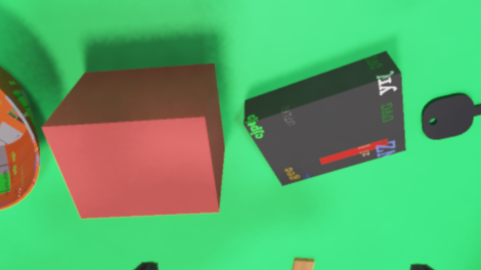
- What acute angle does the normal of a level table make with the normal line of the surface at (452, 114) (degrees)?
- 0 degrees
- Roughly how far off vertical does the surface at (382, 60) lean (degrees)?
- 0 degrees
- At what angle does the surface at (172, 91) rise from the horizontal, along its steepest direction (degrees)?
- 90 degrees
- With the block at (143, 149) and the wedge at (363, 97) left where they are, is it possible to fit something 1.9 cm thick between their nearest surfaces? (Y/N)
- N
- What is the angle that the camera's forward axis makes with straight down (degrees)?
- 32 degrees
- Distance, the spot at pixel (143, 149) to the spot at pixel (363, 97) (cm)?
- 10.0 cm
